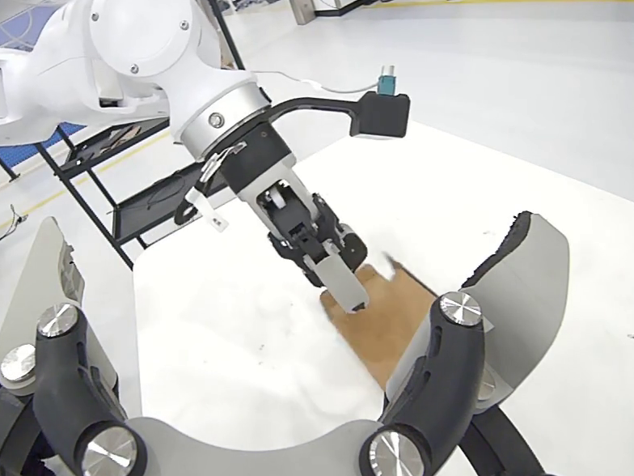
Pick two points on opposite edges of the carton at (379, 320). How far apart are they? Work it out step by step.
Actual span ≈ 10.7 cm
Edge pixels: (348, 344), (424, 286)
Span in the image = √((424 - 348)² + (344 - 286)²) = 96 px
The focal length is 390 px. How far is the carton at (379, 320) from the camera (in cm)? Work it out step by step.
Depth = focal length × actual span / span in the image = 390 × 10.7 / 96 = 43.5 cm
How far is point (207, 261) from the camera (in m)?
0.644
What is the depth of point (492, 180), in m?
0.525
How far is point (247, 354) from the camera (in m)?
0.465
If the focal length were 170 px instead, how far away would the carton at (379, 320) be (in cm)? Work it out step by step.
Depth = focal length × actual span / span in the image = 170 × 10.7 / 96 = 18.9 cm
